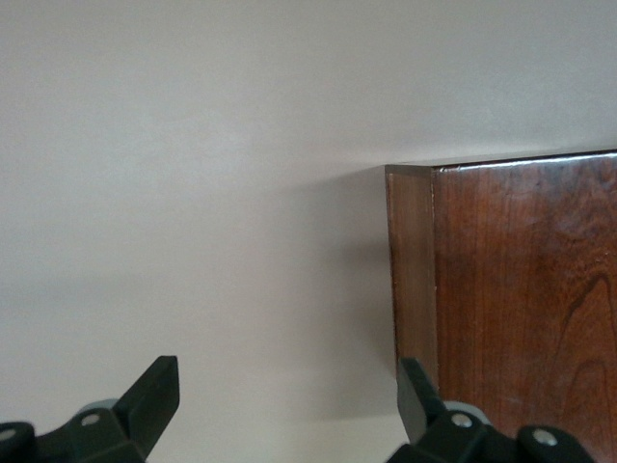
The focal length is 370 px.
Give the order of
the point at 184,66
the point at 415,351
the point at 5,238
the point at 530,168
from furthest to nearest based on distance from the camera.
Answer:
the point at 5,238 > the point at 184,66 > the point at 415,351 > the point at 530,168

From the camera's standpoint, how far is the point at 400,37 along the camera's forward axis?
1.656ft

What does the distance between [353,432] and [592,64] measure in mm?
655

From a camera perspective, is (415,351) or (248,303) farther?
(248,303)

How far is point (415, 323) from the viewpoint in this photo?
0.44m

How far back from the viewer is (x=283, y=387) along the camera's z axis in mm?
599

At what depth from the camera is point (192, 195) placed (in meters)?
0.54

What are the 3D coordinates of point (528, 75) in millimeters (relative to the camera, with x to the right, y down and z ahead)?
(302, -222, 515)

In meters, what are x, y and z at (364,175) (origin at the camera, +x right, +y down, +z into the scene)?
(0.077, -0.087, 0.538)

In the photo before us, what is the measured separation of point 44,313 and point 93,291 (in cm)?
8.8

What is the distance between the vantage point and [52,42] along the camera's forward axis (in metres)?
0.50

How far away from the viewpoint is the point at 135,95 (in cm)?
51.6

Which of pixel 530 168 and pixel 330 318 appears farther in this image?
pixel 330 318

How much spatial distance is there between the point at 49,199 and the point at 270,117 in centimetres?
34.5

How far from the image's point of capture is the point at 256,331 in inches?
22.88

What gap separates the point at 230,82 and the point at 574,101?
0.48 m

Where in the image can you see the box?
(522,289)

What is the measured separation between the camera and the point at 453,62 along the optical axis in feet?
1.68
